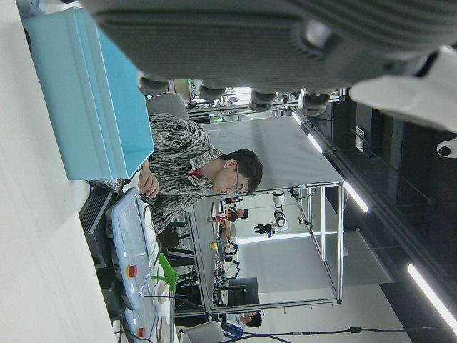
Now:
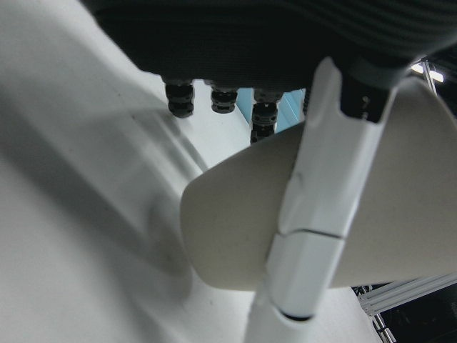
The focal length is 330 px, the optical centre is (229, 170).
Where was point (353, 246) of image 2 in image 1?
out of view
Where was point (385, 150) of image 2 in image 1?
out of view
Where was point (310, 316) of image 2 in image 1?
out of view
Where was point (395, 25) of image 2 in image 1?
on the gripper
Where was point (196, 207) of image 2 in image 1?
out of view
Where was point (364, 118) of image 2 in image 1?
out of view
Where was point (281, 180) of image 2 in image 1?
out of view
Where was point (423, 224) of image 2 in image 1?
out of view
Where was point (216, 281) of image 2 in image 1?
out of view
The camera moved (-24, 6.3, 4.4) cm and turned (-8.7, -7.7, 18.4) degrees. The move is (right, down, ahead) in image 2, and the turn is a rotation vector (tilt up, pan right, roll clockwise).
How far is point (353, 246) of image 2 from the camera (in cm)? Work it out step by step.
Same point in image 1: out of view, so can't triangulate
Estimated depth ≈ 10.5 cm
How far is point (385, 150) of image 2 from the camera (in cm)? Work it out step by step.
Same point in image 1: out of view, so can't triangulate
Estimated depth ≈ 10.0 cm
